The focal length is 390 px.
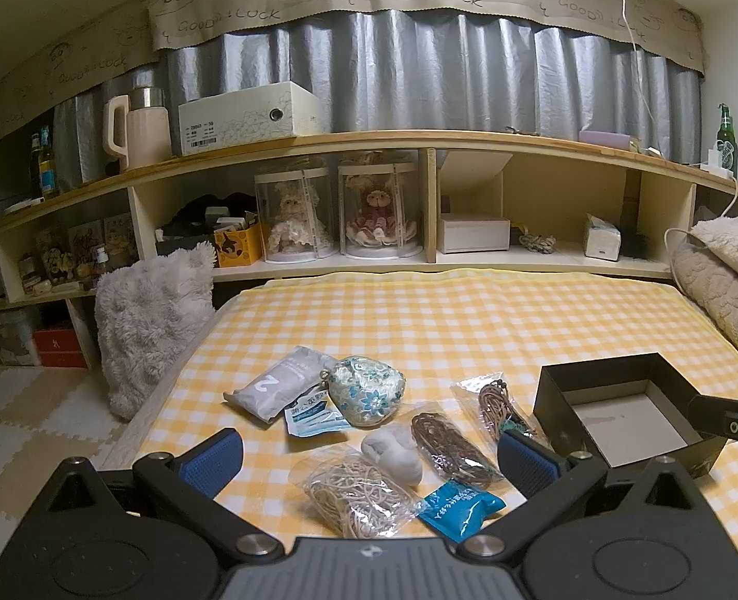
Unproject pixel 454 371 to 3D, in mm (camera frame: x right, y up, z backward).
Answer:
(119, -98, -522)

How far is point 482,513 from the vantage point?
0.981 ft

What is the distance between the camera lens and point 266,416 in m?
0.42

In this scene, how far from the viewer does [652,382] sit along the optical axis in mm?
429

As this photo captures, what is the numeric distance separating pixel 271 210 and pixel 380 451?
2.307ft

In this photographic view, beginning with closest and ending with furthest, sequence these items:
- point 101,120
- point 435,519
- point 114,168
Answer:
1. point 435,519
2. point 114,168
3. point 101,120

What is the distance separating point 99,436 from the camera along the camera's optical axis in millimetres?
707

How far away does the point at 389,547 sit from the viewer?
0.06 meters

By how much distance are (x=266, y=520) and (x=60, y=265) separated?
3.974 ft

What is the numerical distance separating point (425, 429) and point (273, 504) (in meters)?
0.19

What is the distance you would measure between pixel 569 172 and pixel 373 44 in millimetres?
656

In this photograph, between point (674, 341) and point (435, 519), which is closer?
point (435, 519)

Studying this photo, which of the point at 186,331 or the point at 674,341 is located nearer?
the point at 674,341

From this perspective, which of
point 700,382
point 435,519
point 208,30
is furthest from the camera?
point 208,30

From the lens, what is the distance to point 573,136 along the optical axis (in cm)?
97.2

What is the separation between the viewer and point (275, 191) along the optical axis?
883 mm

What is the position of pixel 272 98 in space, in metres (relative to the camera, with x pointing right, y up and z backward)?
(-0.191, 0.408, -0.685)

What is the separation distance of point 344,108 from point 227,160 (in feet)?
1.37

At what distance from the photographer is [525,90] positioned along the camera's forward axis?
950 mm

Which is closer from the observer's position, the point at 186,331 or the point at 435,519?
the point at 435,519

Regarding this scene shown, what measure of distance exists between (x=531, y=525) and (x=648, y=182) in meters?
1.23

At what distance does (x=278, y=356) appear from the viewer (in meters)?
0.55

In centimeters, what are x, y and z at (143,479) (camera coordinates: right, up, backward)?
(-5.6, -4.2, -7.5)
